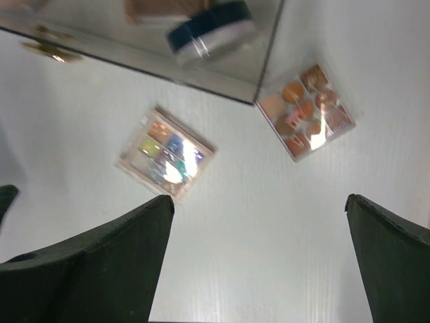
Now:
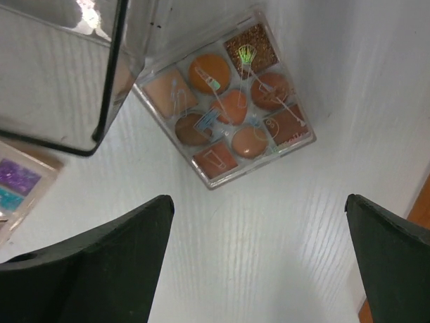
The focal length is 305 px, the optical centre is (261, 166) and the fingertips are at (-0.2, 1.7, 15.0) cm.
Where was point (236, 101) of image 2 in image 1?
[308, 106]
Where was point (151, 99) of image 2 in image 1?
[263, 109]
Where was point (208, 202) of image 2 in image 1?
[294, 171]
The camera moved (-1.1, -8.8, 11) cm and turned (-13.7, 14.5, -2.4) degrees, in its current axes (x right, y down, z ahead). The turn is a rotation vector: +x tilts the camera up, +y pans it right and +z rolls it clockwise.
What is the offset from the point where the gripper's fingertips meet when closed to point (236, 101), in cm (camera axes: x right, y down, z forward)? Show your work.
Same point in image 1: (308, 106)
Lens distortion: small
Without the rotation = (308, 106) rotated by (13.7, -14.5, 2.4) degrees = (235, 26)
Shift in y = 26 - 101 = -75 px
Pixels from centre = 26 - 166 = -140 px
Depth = (focal length * move down - pixels from centre * move ahead) / shift = (305 * (-8.8) - (-140) * 11) / (-75) = (-2684 - (-1540)) / (-75) = -1144 / (-75) = 15.3 cm
Right of the camera = (x - centre x) * depth / focal length = (236 - 261) * 15.3 / 305 = -1.3 cm
Down from the camera = (y - centre y) * depth / focal length = (101 - 166) * 15.3 / 305 = -3.3 cm
Offset = (right, down, depth) - fingertips = (-1.3, -3.3, 15.3) - (-0.2, 1.7, 15.0) = (-1.1, -5.0, 0.3) cm
Would closing now pinch that exact spot? no
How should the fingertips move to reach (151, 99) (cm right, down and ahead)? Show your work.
Same point in image 1: (263, 109)
Lens distortion: small
Without the rotation = (263, 109) rotated by (13.7, -14.5, 2.4) degrees = (185, 23)
Shift in y = 23 - 99 = -76 px
Pixels from centre = 23 - 166 = -143 px
Depth = (focal length * move down - pixels from centre * move ahead) / shift = (305 * (-8.8) - (-143) * 11) / (-76) = (-2684 - (-1573)) / (-76) = -1111 / (-76) = 14.6 cm
Right of the camera = (x - centre x) * depth / focal length = (151 - 261) * 14.6 / 305 = -5.3 cm
Down from the camera = (y - centre y) * depth / focal length = (99 - 166) * 14.6 / 305 = -3.2 cm
Offset = (right, down, depth) - fingertips = (-5.3, -3.2, 14.6) - (-0.2, 1.7, 15.0) = (-5.1, -4.9, -0.4) cm
Would closing now pinch that exact spot? no
